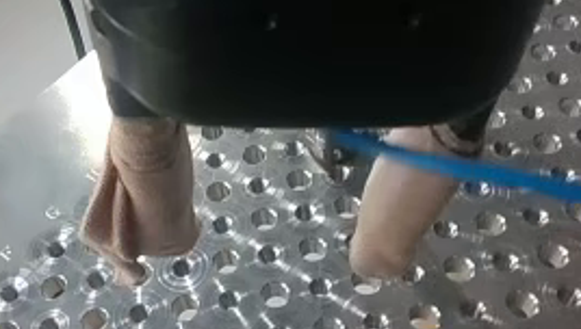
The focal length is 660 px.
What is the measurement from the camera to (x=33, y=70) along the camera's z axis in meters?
1.280

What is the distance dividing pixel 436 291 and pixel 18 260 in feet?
0.447

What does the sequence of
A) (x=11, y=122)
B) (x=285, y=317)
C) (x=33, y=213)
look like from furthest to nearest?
1. (x=11, y=122)
2. (x=33, y=213)
3. (x=285, y=317)

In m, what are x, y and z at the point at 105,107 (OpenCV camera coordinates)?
(-0.073, -0.023, 0.256)

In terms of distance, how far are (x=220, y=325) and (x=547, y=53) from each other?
0.164 meters

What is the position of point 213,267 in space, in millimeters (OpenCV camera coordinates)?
(-25, 33, 210)

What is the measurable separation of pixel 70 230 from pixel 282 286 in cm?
7.7

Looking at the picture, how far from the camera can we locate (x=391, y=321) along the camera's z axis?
0.643ft

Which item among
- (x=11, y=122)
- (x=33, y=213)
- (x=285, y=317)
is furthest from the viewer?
(x=11, y=122)

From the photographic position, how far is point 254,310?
20.0cm

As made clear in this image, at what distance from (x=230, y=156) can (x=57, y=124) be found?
72 mm

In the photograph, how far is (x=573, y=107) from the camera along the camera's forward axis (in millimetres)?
244

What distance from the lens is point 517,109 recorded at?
243 millimetres

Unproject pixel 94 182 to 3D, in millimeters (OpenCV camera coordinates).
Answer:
(-71, 7, 233)

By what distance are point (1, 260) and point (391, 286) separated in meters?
0.129

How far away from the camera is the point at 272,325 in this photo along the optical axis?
197mm

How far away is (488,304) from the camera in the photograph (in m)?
0.198

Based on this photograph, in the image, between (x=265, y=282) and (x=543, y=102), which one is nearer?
(x=265, y=282)

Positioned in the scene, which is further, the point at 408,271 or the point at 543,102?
the point at 543,102

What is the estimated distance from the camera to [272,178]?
23.1 cm

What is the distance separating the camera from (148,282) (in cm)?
20.8

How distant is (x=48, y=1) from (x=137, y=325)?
1.363 metres

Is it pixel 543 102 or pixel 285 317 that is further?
pixel 543 102
